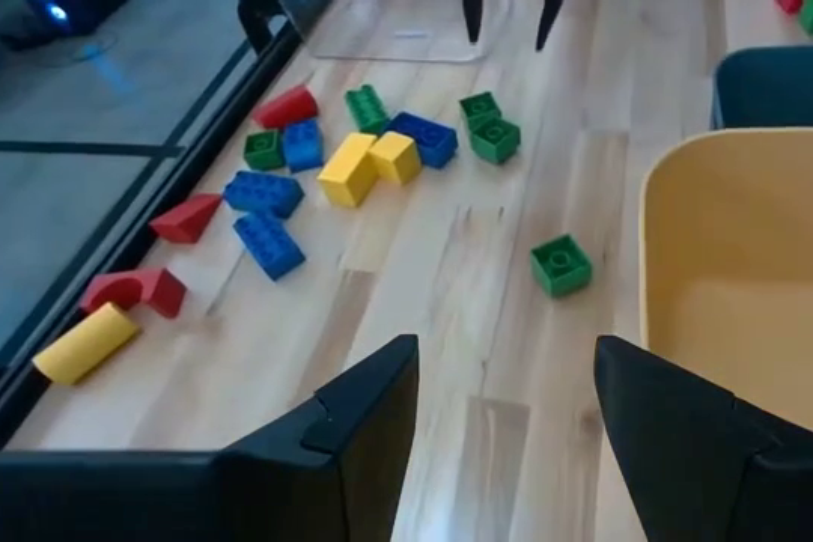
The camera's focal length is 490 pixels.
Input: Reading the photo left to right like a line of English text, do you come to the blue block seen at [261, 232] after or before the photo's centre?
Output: Before.
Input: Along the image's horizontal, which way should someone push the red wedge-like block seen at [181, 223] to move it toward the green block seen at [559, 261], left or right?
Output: Right.
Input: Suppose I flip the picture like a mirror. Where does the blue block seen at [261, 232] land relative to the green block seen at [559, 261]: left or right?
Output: Right.
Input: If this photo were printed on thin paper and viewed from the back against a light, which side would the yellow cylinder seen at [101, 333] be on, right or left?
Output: Right.
